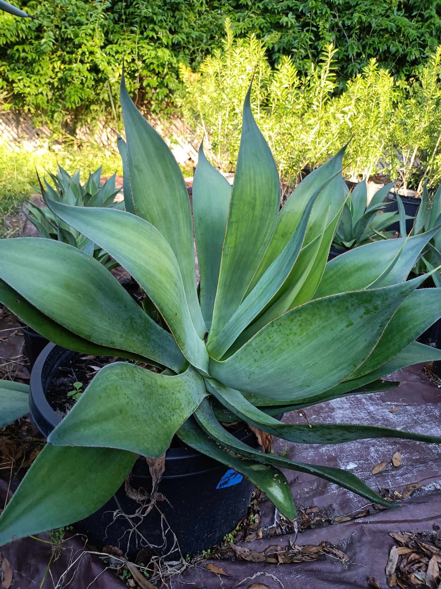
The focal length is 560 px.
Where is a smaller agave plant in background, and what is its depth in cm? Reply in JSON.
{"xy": [73, 198], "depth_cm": 146.9}
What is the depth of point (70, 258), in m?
0.754
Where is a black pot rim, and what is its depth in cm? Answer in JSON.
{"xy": [54, 418], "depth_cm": 81.6}
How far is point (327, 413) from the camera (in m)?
1.480
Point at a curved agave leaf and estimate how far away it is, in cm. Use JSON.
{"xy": [161, 196], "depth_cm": 87.4}
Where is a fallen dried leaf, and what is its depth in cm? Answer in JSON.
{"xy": [156, 471], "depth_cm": 79.3}
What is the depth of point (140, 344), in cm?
84.1
